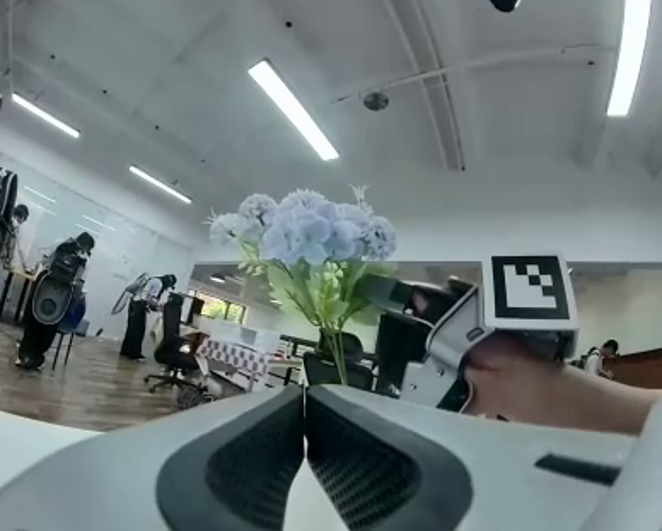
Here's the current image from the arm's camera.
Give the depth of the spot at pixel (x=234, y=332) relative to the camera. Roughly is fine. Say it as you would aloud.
two hundred eighty-one centimetres

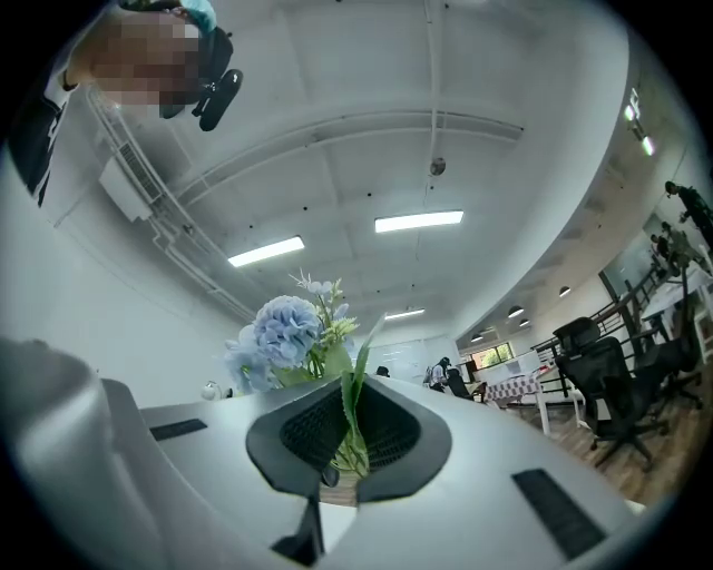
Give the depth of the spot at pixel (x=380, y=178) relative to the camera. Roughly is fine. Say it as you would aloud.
two hundred twenty-three centimetres

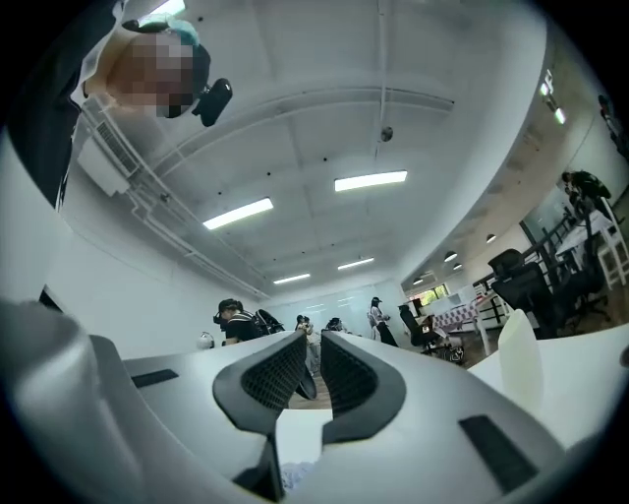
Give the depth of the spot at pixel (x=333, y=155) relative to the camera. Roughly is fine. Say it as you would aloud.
two hundred thirty-six centimetres

